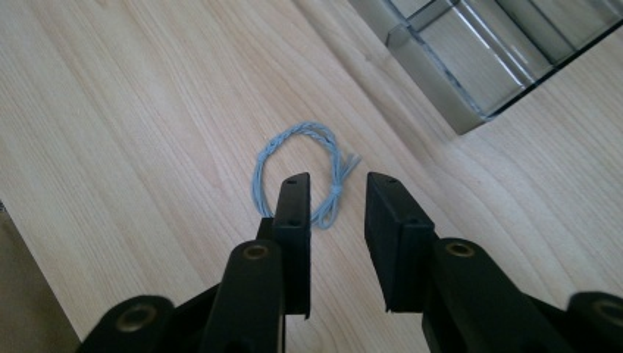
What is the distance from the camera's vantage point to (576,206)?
6.48 inches

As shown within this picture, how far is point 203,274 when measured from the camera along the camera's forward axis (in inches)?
7.16

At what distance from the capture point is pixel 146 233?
187mm

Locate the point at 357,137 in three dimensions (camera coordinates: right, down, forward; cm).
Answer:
(2.6, -2.2, 17.9)

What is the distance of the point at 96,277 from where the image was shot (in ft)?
0.617

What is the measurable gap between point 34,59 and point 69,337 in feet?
0.577

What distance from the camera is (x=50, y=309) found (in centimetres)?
19.4

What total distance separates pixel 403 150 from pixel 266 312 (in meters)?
0.141

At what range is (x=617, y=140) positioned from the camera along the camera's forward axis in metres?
0.165

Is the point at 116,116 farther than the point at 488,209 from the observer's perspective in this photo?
Yes

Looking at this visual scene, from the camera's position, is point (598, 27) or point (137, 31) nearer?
point (598, 27)

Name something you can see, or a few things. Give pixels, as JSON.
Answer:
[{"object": "clear box", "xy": [470, 59]}]

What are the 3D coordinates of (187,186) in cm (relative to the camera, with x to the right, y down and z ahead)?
(-7.2, 0.6, 18.7)

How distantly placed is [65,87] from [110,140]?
0.048 metres

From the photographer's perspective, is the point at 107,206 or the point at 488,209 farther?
the point at 107,206

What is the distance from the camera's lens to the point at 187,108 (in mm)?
191

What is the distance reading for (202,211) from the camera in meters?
0.185

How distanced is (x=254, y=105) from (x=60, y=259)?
0.150 metres
